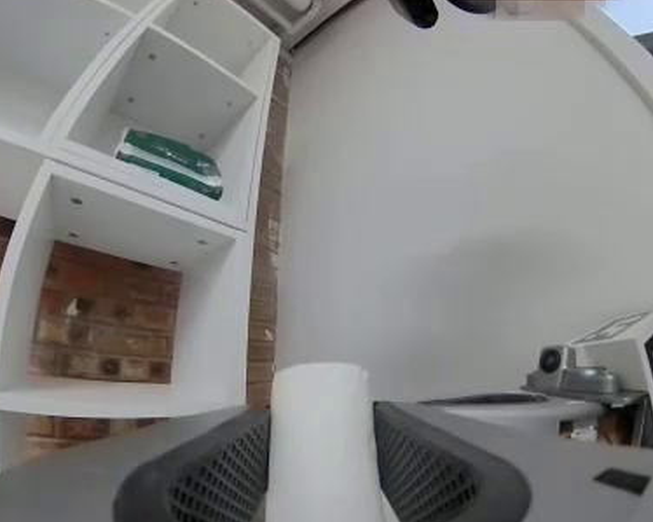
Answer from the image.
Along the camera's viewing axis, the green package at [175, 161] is 0.35 m out.
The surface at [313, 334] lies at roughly 0.69 m from the camera.
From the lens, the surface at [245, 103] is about 0.52 m away.
